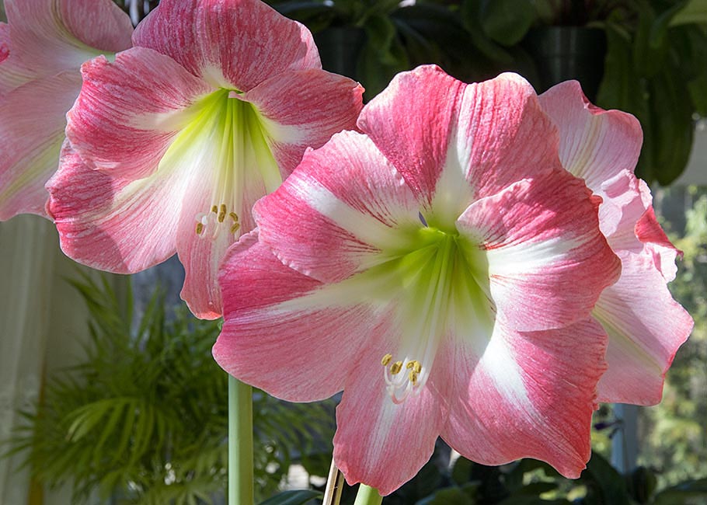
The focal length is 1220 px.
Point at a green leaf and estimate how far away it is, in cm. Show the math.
Location: (669, 124)
Opposite edges: (669, 65), (669, 183)
Apparent span = 183 - 65 = 118 px
Actual span ~ 17.1 cm
Distance from the camera = focal length * actual span / apparent span = 1220 * 17.1 / 118 = 176.8 cm
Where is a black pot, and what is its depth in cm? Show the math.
Location: (568, 57)
Opposite edges: (524, 44), (603, 66)
Apparent span = sqrt((603 - 524)**2 + (66 - 44)**2) = 82 px
Actual span ~ 10.7 cm
Distance from the camera = focal length * actual span / apparent span = 1220 * 10.7 / 82 = 159.2 cm
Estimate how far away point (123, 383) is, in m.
2.300
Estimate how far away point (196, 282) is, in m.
0.595
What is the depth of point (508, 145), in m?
0.501
